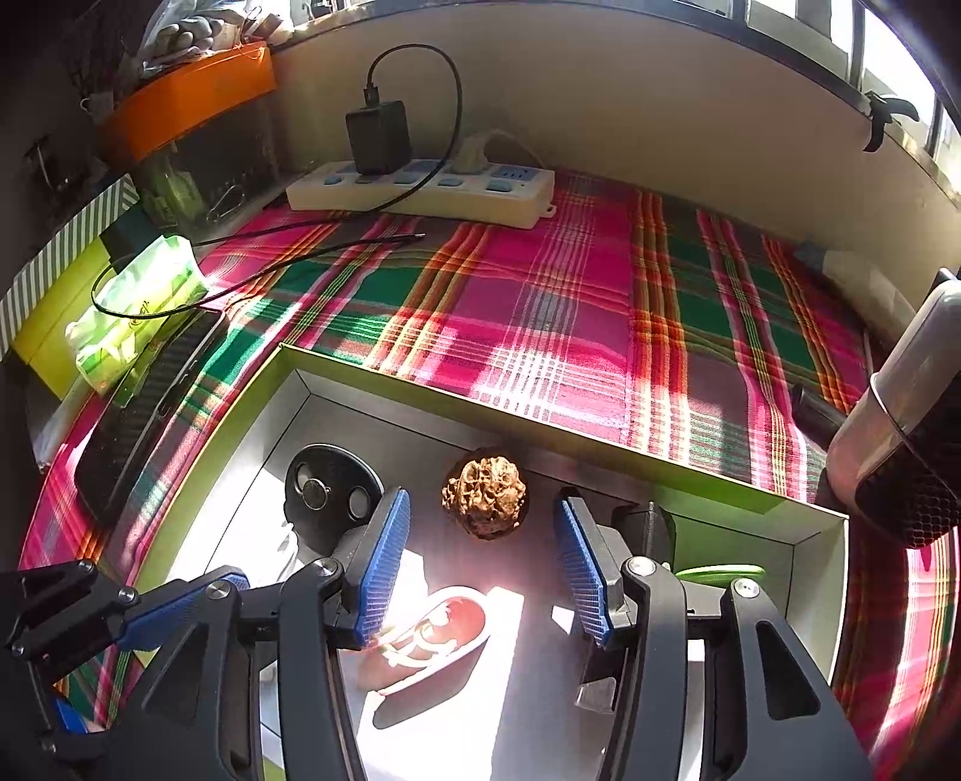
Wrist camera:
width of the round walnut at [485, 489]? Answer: About 2.8 cm
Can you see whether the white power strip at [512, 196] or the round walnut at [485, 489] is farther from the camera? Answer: The white power strip
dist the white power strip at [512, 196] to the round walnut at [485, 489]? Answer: About 21.5 cm
